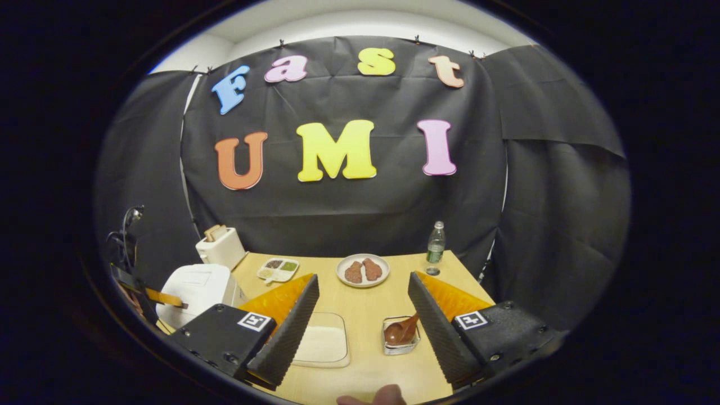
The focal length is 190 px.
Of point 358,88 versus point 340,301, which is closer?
point 340,301

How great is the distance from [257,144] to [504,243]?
4.818ft

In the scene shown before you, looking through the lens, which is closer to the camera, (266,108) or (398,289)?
(398,289)

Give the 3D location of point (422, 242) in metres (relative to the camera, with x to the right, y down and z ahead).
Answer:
(0.318, 0.213, 0.896)

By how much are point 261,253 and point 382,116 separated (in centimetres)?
96.2

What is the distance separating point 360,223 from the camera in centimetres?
85.1

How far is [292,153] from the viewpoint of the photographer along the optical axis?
777 mm

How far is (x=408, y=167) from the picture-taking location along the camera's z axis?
81.6 cm

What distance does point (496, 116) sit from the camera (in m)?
0.731

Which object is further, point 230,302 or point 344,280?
point 344,280

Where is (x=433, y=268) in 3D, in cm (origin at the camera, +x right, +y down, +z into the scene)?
(27.3, 26.5, 61.3)

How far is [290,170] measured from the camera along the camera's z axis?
79.0 centimetres

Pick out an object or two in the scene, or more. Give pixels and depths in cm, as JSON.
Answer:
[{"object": "spoon", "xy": [402, 331], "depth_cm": 30.3}]

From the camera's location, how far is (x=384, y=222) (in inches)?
33.78

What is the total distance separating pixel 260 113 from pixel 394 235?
3.219ft

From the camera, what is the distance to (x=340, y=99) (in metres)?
0.741

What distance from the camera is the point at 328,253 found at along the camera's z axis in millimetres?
876

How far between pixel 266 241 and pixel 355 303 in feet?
1.974
